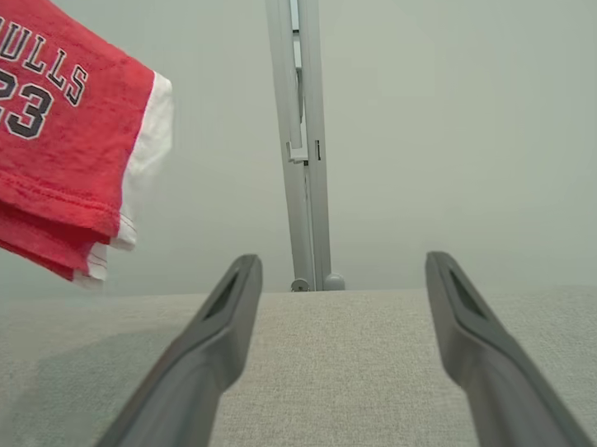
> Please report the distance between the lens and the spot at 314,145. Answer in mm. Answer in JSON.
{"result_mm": 708}
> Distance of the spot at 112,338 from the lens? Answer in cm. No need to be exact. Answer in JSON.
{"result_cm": 41}
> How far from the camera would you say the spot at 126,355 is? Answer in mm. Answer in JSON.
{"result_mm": 382}
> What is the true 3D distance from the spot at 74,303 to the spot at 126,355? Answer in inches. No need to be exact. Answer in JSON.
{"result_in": 7}
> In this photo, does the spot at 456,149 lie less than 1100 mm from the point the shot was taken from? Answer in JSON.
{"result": true}
